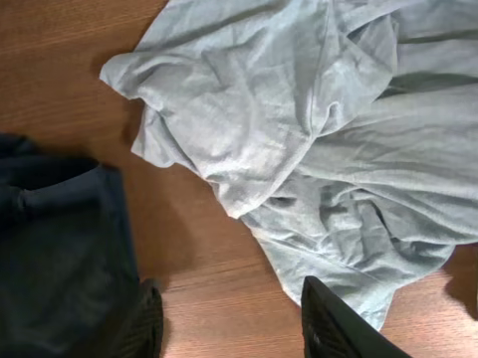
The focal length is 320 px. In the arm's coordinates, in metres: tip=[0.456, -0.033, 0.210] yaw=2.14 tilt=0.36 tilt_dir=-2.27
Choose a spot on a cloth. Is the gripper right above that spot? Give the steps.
Cloth: pixel (354, 112)
Going straight down, the gripper lands at: (258, 191)
Error right in the image ≈ 0.083 m
Error up in the image ≈ 0.072 m
Image right, in the arm's axes = (cos(yaw), sin(yaw)) = (cos(2.14), sin(2.14)) = (-0.539, 0.842)
Image up, in the arm's axes = (-sin(yaw), cos(yaw)) = (-0.842, -0.539)
Move = error right × image right + error up × image up = 0.083 × (-0.539, 0.842) + 0.072 × (-0.842, -0.539) = (-0.105, 0.031) m
New position = tip + move = (0.456, -0.033) + (-0.105, 0.031) = (0.351, -0.002) m
Length of the move = √((-0.105)² + 0.031²) = 0.109 m
Lined up (within 0.02 m)? 0.109 ≥ 0.02, so no
